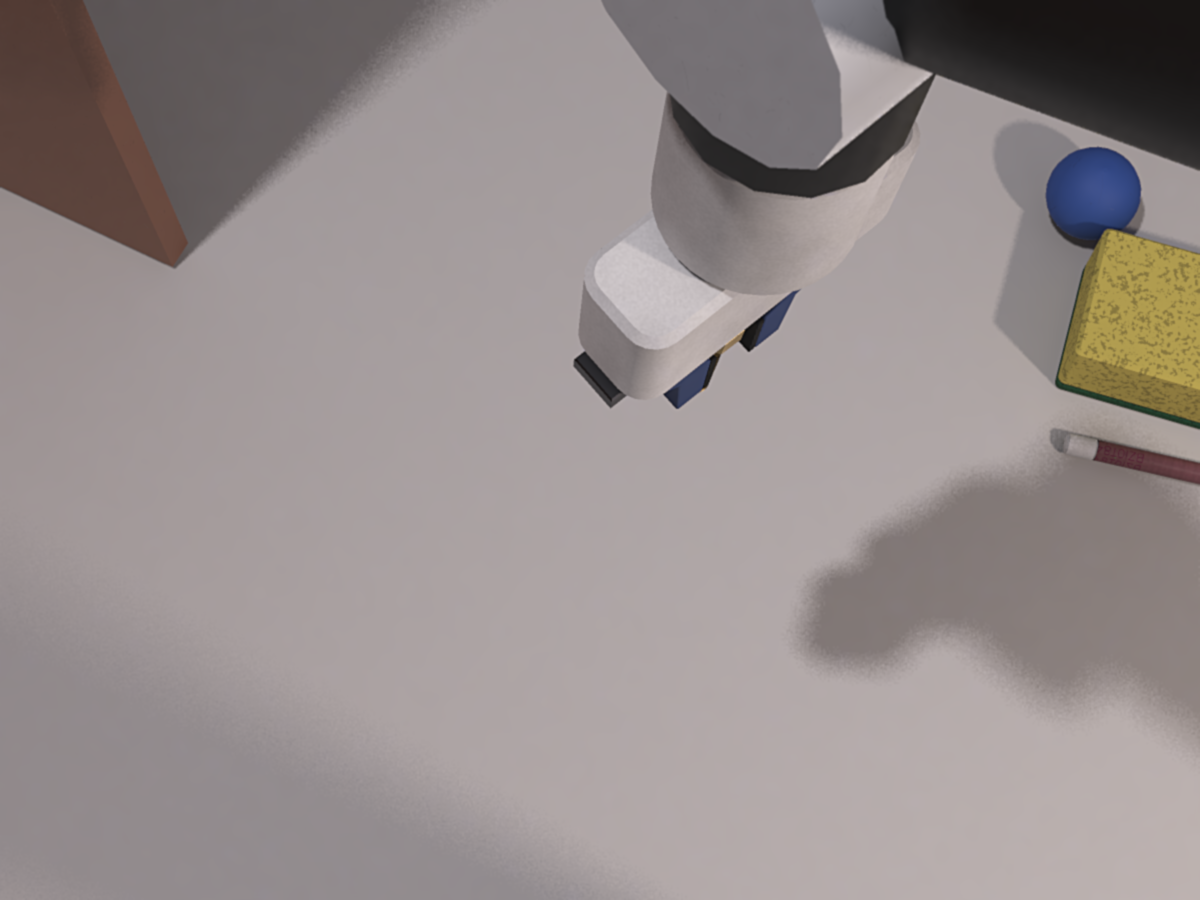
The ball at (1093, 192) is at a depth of 82.9 cm.
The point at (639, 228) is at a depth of 42.4 cm.
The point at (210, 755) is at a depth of 77.4 cm.
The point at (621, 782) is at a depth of 77.1 cm.
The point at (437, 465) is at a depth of 82.2 cm.
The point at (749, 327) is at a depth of 50.8 cm.
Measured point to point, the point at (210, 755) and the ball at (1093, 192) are 46.1 cm apart.
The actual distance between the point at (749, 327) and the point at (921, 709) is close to 32.6 cm.
